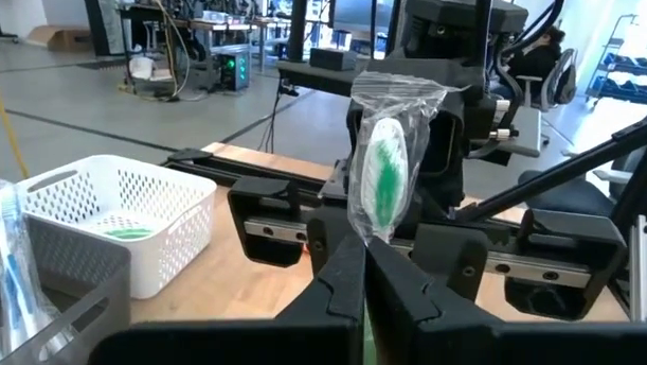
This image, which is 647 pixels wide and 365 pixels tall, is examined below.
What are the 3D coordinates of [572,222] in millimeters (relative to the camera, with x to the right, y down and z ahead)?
(110, 18, 148)

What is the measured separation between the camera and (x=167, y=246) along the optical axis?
36.1cm

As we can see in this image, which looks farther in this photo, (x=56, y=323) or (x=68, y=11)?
(x=68, y=11)

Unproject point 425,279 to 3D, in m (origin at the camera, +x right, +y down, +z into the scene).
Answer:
(0.022, 0.021, 0.073)

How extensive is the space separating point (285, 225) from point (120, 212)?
1.360 feet

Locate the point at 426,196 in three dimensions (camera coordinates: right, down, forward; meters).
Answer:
(0.052, 0.007, 0.172)

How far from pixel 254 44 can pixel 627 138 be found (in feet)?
18.552

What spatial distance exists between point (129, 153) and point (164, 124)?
71.9cm

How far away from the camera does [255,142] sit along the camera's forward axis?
323.4 cm

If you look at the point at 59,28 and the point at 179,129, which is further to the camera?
the point at 59,28

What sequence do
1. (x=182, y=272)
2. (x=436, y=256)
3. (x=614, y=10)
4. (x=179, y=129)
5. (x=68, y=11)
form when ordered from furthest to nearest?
(x=68, y=11)
(x=614, y=10)
(x=179, y=129)
(x=182, y=272)
(x=436, y=256)

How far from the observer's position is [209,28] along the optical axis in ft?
14.646

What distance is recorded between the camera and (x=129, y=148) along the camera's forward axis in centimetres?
282.3

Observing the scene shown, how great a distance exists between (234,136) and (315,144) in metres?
0.780

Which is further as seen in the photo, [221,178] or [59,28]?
[59,28]

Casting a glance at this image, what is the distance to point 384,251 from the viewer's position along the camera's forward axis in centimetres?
9.0

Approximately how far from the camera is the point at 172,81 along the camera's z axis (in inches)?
170.54

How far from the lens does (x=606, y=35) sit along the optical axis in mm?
4191

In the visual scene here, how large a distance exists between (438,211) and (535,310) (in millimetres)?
66

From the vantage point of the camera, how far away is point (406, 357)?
0.215ft

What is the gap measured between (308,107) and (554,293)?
4.504 m

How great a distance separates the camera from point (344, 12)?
878mm

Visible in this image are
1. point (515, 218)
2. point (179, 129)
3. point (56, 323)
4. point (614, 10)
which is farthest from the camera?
point (614, 10)
